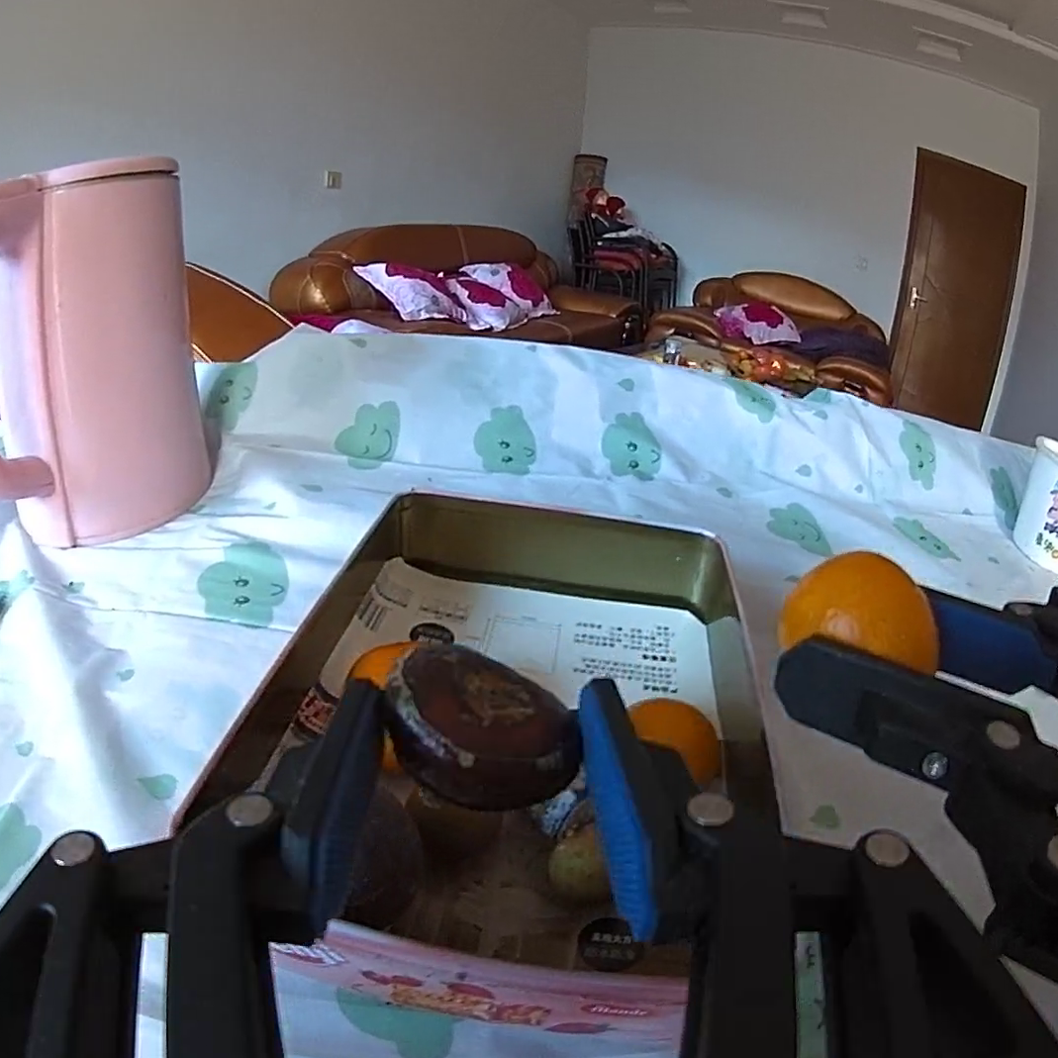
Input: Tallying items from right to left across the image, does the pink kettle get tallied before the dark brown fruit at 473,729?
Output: No.
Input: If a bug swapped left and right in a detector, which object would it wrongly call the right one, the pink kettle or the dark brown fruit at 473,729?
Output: The pink kettle.
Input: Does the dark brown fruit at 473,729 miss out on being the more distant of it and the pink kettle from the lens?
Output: Yes.
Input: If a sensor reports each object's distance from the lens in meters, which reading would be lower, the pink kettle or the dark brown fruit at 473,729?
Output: The dark brown fruit.
